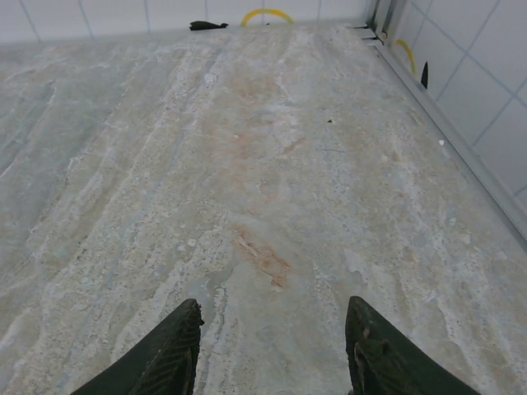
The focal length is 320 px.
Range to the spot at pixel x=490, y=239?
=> approximately 232 millimeters
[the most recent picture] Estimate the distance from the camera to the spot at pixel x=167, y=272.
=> approximately 207 millimeters
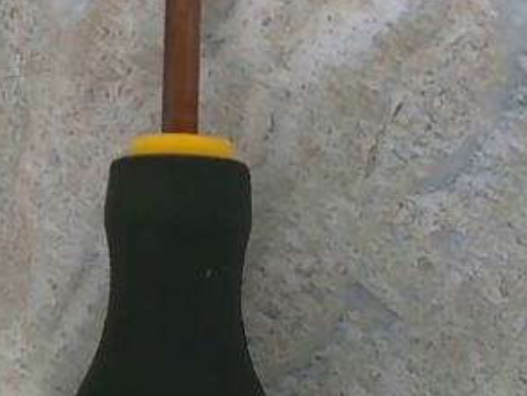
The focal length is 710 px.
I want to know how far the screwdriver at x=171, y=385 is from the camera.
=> approximately 81 millimeters
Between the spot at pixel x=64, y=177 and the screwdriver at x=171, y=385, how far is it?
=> approximately 38 millimeters
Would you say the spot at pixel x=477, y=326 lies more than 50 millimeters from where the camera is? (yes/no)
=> yes
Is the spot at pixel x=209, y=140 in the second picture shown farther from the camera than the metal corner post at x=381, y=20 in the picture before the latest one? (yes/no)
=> no
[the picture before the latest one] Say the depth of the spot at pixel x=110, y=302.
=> approximately 195 millimeters
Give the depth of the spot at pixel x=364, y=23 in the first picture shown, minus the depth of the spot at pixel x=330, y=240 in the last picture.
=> 344 millimeters
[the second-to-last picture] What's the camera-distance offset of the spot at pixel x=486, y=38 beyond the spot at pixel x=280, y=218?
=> approximately 86 millimeters
